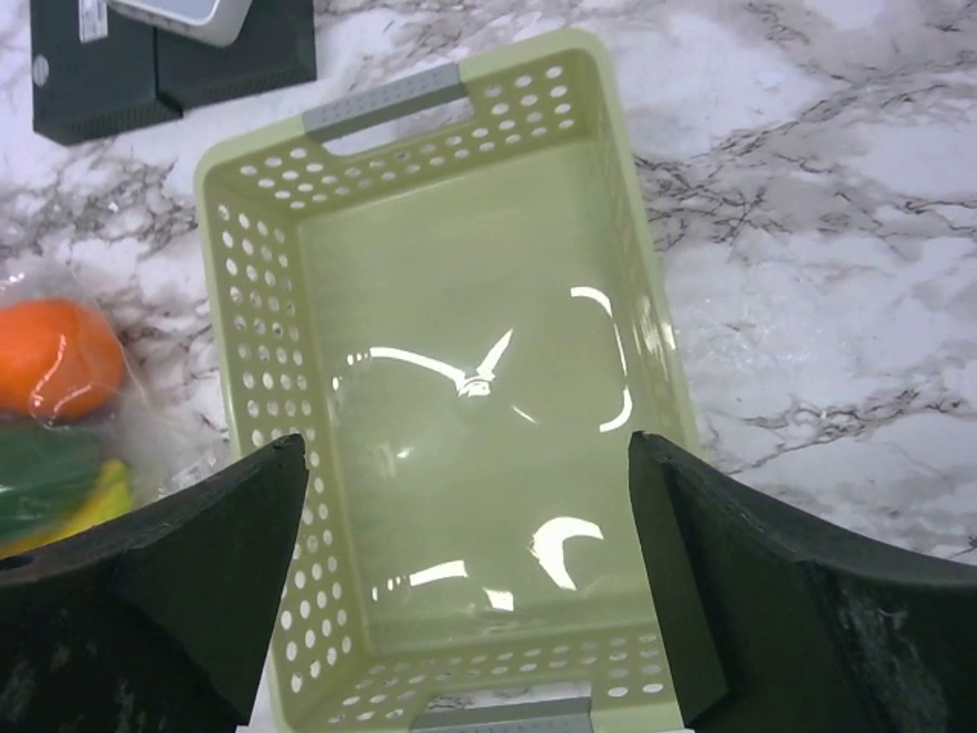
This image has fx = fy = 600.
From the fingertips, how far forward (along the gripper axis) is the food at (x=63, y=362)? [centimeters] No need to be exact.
14 cm
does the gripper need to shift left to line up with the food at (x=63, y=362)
yes
